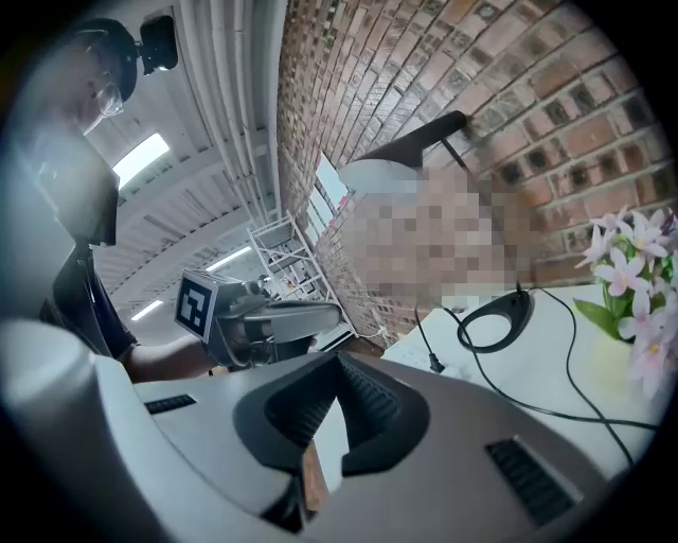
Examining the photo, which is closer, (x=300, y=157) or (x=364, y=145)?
(x=364, y=145)

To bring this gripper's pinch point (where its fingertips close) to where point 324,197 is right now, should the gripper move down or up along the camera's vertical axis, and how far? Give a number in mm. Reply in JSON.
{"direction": "up", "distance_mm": 543}

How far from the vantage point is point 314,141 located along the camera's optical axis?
2.506 ft

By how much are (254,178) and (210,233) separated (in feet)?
5.222

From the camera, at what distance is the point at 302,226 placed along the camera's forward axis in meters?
1.843

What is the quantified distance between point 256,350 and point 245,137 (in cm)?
182.6

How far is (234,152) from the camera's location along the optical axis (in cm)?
126.5

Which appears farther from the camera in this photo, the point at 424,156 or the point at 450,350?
the point at 424,156

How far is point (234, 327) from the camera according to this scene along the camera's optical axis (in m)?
0.143

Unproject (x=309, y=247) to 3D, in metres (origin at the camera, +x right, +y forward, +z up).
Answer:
(-0.365, 2.015, 0.294)

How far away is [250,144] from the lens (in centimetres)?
121.5

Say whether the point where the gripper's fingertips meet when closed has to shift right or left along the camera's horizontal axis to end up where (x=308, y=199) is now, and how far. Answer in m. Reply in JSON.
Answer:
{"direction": "left", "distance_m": 0.244}

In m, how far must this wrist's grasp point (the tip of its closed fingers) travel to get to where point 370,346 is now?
1.837

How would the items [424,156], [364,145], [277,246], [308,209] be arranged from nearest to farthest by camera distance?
1. [424,156]
2. [364,145]
3. [308,209]
4. [277,246]

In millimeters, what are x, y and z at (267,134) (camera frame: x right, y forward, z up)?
(-804, 1395, 1549)

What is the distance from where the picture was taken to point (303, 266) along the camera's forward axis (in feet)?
8.056

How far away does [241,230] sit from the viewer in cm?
301.6

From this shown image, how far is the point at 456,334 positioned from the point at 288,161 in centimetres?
161.7

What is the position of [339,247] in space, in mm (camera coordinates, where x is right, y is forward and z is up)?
(9, 1197, 174)

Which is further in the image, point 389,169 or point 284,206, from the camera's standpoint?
point 284,206

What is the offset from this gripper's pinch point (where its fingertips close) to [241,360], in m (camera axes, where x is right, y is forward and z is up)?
(-0.100, 0.039, -0.045)

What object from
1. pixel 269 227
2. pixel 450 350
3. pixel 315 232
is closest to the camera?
pixel 450 350

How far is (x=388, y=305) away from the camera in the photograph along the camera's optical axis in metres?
0.976

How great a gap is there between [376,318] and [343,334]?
956 mm

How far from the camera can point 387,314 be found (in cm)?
103.9

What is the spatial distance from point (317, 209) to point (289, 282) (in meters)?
1.106

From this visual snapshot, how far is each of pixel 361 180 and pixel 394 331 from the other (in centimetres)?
105.1
